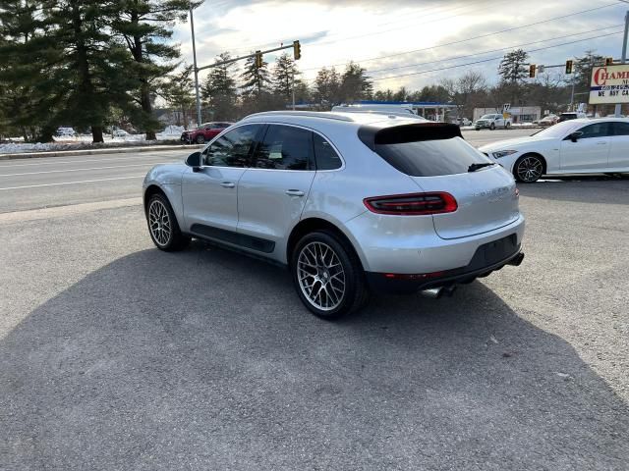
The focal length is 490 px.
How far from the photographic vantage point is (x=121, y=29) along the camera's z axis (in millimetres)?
33188

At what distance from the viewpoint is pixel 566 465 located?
7.75 ft

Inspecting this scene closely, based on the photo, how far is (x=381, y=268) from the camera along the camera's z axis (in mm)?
3559

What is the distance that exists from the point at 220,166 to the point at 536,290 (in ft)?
11.1

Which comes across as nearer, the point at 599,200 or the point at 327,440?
the point at 327,440

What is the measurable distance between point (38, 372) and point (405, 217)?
2744 mm

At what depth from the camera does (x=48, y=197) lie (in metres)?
10.8

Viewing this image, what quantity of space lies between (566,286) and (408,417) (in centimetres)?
277

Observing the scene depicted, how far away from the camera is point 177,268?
5.53 m

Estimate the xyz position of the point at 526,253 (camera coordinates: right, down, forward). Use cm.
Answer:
(250, 21, 577)

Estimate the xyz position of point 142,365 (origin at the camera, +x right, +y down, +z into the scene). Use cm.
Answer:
(-120, 91, 340)

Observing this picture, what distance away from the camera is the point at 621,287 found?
4.64 metres

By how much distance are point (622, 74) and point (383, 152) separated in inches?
1020

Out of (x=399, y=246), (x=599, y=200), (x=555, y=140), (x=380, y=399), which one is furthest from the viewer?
(x=555, y=140)

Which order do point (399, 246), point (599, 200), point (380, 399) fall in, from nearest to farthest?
point (380, 399)
point (399, 246)
point (599, 200)

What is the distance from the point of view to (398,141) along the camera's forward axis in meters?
3.91

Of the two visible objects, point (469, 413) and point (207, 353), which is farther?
point (207, 353)

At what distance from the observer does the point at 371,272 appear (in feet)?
11.9

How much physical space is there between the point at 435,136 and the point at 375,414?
7.93 ft

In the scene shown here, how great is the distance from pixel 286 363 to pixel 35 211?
7714mm

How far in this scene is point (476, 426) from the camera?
2.68 m

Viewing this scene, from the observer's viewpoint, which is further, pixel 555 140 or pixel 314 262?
pixel 555 140

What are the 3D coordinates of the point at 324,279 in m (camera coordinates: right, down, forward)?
(0.09, 0.36, 4.03)
